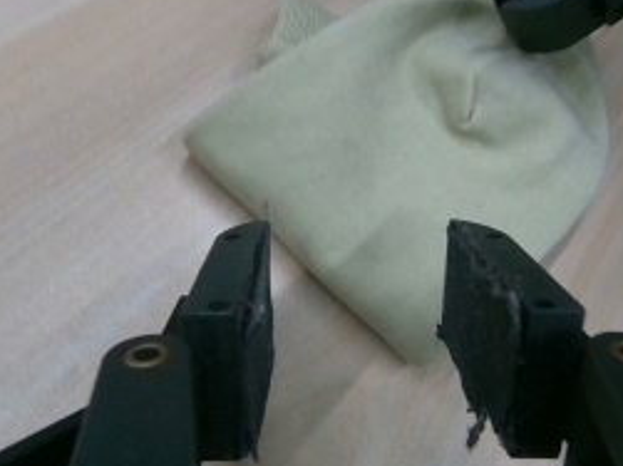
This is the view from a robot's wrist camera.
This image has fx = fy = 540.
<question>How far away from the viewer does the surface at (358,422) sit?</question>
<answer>The surface at (358,422) sits about 118 mm away.</answer>
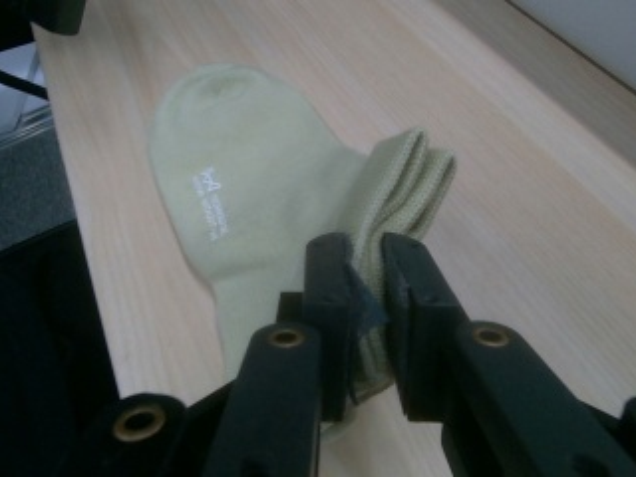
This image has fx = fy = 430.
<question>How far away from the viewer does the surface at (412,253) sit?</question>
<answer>The surface at (412,253) sits about 85 mm away.</answer>
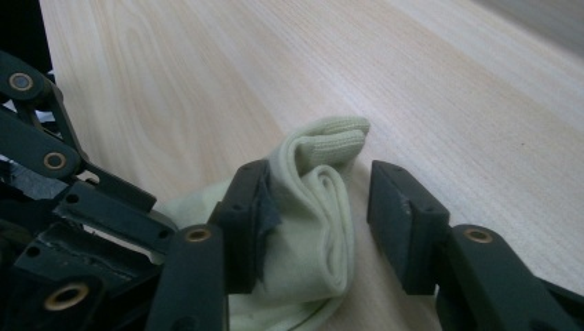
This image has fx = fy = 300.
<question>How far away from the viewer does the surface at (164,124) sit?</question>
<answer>The surface at (164,124) sits about 163 mm away.</answer>
